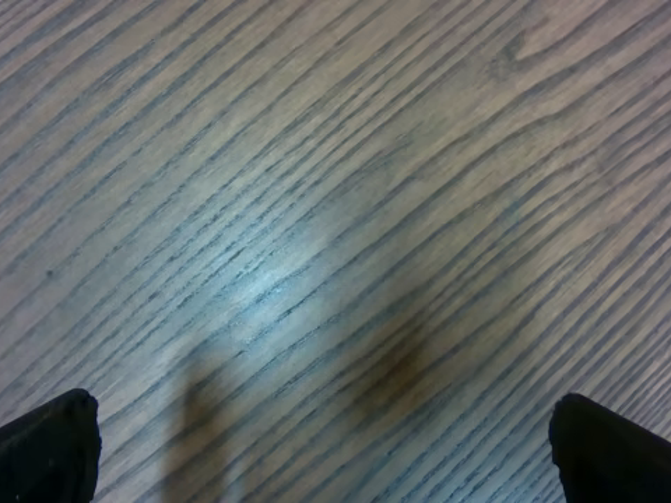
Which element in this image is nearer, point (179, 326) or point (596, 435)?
point (596, 435)

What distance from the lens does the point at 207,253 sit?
0.153 m

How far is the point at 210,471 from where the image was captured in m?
0.144

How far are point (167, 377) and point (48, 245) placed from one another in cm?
6.1

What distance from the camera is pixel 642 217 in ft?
0.511

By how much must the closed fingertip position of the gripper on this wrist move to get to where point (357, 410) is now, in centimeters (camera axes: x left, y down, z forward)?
(-0.7, 1.7, 5.2)

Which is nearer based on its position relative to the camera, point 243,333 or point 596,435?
point 596,435

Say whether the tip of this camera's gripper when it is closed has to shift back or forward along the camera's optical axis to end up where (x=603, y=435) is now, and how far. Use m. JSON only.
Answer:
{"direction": "back", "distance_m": 0.018}

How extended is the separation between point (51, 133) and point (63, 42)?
35 millimetres

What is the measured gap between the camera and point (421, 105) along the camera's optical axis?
6.34 inches

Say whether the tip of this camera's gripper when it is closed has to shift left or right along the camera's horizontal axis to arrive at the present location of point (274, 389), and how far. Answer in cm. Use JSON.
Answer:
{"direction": "left", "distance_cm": 2.0}

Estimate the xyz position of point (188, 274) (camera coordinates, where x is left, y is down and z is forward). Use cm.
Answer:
(4.9, 0.8, 15.2)

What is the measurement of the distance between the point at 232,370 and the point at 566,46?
165 millimetres

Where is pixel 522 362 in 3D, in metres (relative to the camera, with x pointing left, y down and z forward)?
(-0.061, 0.037, 0.149)

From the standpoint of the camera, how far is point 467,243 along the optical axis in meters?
0.154

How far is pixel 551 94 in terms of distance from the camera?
16.2cm

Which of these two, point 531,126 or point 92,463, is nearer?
point 92,463

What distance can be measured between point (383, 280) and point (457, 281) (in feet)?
0.082

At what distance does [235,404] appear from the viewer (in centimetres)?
14.7

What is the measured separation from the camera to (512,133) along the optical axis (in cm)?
16.0

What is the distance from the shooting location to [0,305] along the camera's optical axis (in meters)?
0.151

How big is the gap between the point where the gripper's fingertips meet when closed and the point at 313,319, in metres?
0.057

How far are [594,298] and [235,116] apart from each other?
138 millimetres

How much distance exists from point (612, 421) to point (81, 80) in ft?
0.611

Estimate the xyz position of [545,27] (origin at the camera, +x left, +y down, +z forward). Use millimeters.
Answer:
(-78, -83, 165)
